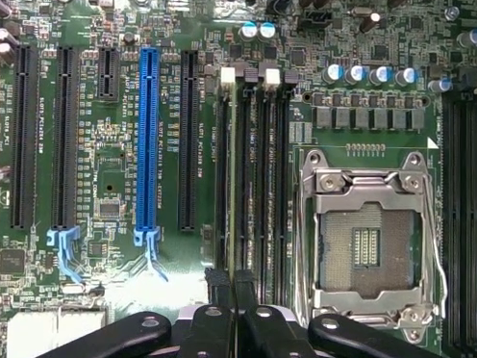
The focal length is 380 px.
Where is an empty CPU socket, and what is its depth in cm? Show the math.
Position in the image: (366, 242)
Edges: (314, 244), (435, 247)
Size in the image = √((435 − 314)² + (247 − 244)²) = 121 px
Physical size ≈ 6.8 cm
Distance from the camera = focal length × physical size / size in the image = 380 × 6.8 / 121 = 21.4 cm
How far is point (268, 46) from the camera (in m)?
0.205
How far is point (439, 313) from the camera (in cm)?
20.3
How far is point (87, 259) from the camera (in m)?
0.194
